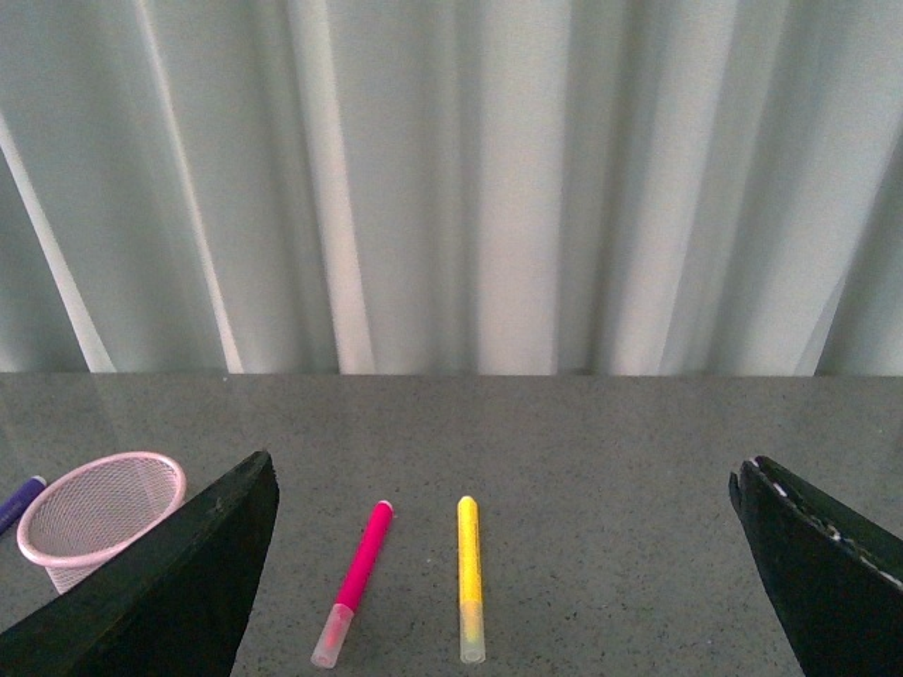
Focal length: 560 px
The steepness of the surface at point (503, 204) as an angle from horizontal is 87°.
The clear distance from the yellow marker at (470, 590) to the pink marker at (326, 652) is 53 mm.
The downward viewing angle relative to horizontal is 28°.
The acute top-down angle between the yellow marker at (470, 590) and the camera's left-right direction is 90°.
